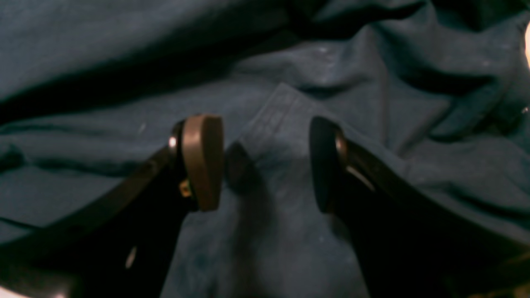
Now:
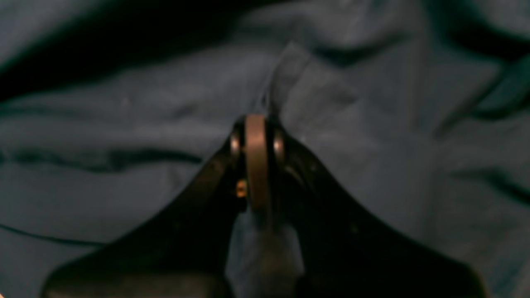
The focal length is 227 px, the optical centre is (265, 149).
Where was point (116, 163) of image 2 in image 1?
[124, 168]
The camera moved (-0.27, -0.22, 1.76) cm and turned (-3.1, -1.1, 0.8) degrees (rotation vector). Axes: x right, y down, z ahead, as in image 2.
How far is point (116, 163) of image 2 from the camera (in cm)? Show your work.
Same point in image 1: (124, 168)
Lens distortion: small
Without the rotation = (124, 168) rotated by (3.1, 1.1, -0.8) degrees = (131, 157)
Disparity in x = 131 − 116 = 15 px
Pixels from centre = 131 − 265 = -134 px
Depth = (focal length × move right − pixels from centre × move ahead) ÷ disparity = (227 × (-0.27) − (-134) × 1.76) ÷ 15 = (-61.29 − (-235.84)) ÷ 15 = 174.55 ÷ 15 = 11.6 cm
